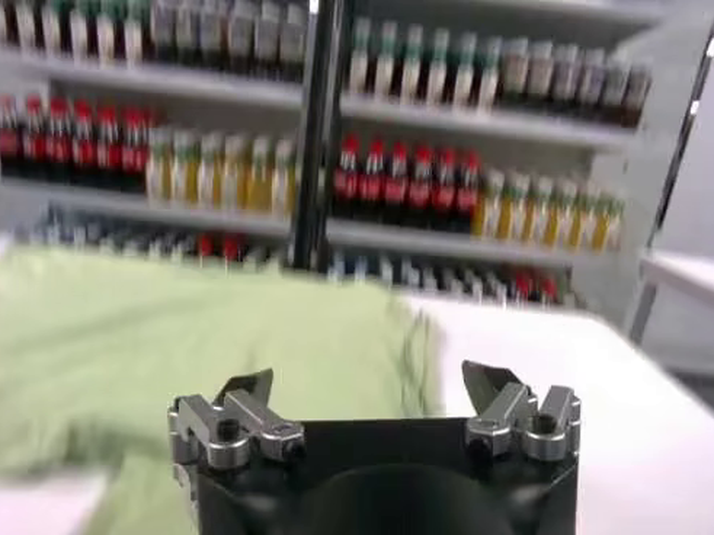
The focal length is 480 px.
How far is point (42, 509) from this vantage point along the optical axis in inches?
9.11

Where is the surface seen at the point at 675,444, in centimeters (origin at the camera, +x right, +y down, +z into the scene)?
(22.6, 12.5, 33.5)

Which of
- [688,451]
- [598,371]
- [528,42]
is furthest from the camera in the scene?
[528,42]

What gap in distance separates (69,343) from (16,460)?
0.360ft

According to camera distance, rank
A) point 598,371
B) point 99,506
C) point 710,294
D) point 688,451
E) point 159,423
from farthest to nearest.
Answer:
point 710,294, point 598,371, point 688,451, point 159,423, point 99,506

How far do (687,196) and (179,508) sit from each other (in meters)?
2.32

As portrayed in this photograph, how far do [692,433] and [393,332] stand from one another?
237 mm

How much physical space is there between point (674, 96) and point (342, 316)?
1472 millimetres

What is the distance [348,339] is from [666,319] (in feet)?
7.80

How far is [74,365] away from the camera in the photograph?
32.8cm

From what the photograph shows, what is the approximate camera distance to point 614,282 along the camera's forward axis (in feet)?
5.03

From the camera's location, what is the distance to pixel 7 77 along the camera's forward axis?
4.355 ft

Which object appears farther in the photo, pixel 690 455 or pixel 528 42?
pixel 528 42

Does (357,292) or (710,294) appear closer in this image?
(357,292)

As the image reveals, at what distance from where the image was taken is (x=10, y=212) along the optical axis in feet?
4.67

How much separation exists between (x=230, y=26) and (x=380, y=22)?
383 millimetres

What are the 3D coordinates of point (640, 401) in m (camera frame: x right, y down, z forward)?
(0.225, 0.107, 0.377)

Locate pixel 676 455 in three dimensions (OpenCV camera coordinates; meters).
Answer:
(0.219, 0.129, 0.324)

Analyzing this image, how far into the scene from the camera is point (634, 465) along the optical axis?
0.31 m

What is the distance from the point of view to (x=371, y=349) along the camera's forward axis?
1.285 feet

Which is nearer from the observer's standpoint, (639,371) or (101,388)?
(101,388)

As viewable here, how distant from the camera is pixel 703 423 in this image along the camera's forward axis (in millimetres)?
363

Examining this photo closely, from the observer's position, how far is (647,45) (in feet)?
4.52
